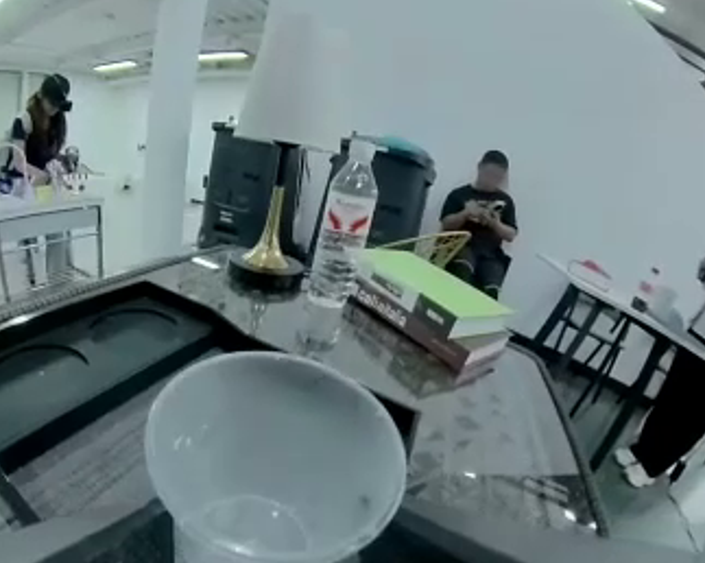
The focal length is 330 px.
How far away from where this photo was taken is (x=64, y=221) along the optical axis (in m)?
1.409

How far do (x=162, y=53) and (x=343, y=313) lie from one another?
238.5 cm

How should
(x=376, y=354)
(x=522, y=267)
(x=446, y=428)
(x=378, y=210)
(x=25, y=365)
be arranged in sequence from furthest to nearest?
(x=522, y=267)
(x=378, y=210)
(x=376, y=354)
(x=446, y=428)
(x=25, y=365)

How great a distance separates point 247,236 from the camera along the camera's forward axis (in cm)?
207.7

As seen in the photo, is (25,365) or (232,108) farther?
(232,108)

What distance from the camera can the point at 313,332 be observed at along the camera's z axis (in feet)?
1.310

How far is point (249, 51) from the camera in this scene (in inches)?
153.47

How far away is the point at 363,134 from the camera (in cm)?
248.1

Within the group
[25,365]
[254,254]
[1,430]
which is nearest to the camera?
[1,430]

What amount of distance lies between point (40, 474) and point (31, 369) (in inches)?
3.39

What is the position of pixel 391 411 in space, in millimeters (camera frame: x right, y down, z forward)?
(33, 99, 247)

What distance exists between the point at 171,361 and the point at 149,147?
2.371m

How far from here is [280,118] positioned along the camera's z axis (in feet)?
1.342

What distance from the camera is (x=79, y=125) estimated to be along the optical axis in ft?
13.259

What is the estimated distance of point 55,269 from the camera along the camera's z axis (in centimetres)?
161.1

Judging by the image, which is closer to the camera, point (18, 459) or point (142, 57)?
point (18, 459)

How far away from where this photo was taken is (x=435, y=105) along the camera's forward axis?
7.647 feet

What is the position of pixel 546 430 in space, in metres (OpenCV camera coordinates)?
(0.232, 0.160, 0.351)

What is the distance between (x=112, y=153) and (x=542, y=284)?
5.932 m

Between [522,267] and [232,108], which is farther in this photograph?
[232,108]

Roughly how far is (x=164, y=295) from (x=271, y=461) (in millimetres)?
258

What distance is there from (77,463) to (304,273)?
1.534 ft

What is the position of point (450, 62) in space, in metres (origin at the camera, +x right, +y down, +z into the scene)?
(0.745, -1.534, 2.238)
